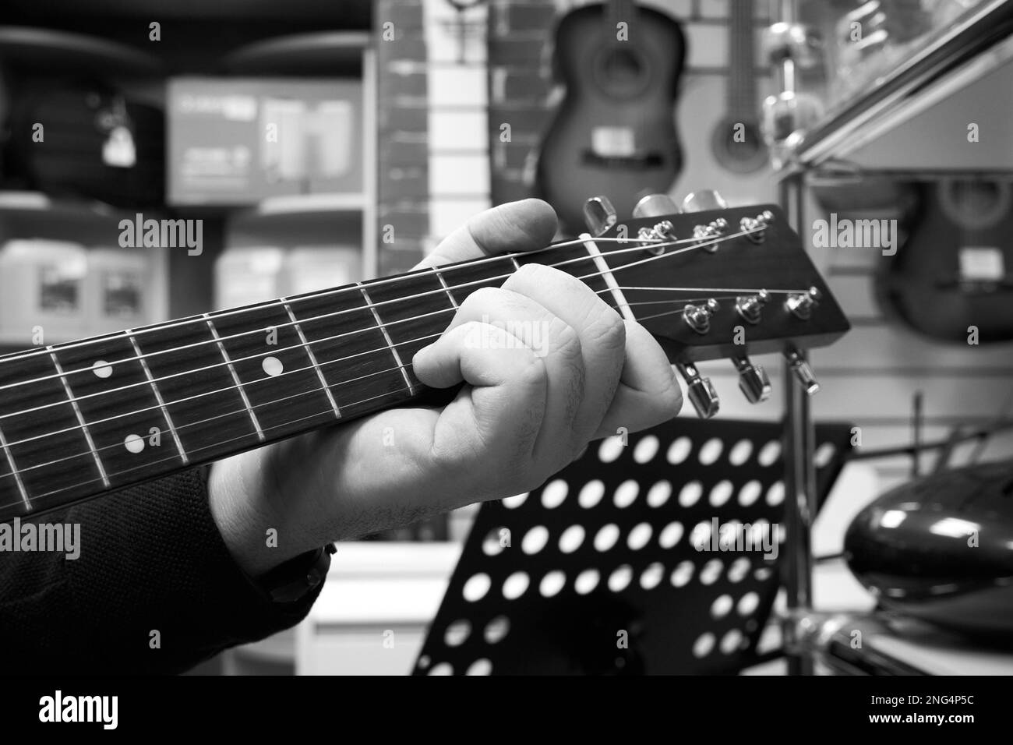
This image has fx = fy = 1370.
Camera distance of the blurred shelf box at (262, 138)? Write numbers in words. two hundred sixty-nine centimetres
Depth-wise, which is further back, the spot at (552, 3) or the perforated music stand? the spot at (552, 3)
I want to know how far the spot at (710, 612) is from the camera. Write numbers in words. one hundred thirty-three centimetres
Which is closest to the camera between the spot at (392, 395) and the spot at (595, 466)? the spot at (392, 395)
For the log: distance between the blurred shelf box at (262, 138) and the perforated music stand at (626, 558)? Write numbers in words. one hundred sixty-four centimetres
